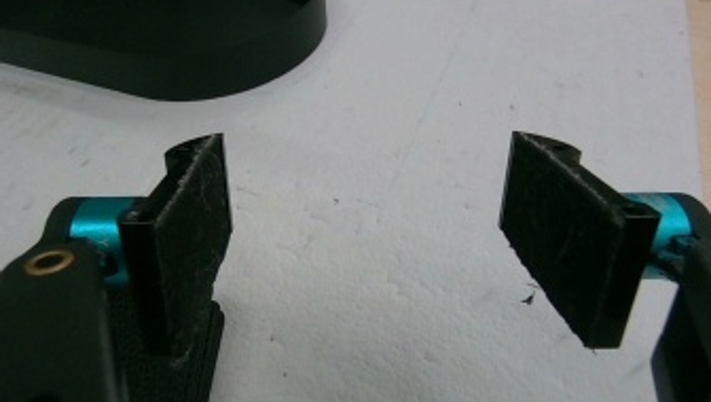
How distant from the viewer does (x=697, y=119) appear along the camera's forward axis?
0.229 m

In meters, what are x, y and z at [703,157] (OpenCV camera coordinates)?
(0.155, -0.020, 0.213)

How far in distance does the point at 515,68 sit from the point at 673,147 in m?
0.087

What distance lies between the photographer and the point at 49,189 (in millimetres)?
210

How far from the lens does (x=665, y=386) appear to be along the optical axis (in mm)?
72

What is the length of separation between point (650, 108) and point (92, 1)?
38.3 centimetres

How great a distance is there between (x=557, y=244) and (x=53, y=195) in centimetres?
21.5

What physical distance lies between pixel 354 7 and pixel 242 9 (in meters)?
0.080

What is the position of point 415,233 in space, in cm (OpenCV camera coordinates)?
(2.4, 1.3, 18.7)

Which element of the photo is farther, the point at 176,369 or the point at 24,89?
the point at 24,89

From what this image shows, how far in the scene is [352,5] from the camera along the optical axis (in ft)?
1.039

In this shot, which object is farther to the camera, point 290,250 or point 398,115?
point 398,115

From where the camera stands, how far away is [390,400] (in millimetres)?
146

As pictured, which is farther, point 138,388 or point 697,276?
point 138,388

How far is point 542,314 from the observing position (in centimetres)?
16.4

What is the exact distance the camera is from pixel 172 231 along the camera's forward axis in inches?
3.11

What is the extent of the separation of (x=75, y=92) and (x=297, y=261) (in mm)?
188

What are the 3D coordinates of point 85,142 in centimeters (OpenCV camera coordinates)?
(-14.1, -3.0, 23.1)

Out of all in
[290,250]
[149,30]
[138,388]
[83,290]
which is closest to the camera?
[83,290]

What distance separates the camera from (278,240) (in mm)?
187

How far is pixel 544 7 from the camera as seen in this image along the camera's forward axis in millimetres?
304

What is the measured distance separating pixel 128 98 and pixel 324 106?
0.377 feet

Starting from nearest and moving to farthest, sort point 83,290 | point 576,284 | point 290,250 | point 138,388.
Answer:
point 83,290 → point 576,284 → point 138,388 → point 290,250
